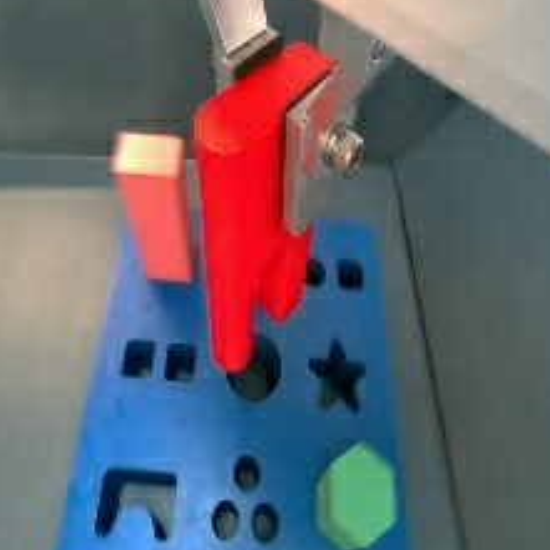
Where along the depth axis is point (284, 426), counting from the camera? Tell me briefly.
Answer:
0.286 metres.
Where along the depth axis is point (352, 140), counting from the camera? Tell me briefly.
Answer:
0.115 metres.
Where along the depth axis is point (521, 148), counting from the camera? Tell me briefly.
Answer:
0.352 metres.
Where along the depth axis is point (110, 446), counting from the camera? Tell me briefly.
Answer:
0.270 metres.
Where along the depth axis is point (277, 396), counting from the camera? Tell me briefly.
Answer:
0.294 metres.
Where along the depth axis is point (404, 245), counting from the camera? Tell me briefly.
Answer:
0.419 metres.
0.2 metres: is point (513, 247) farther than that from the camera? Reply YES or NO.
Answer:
YES
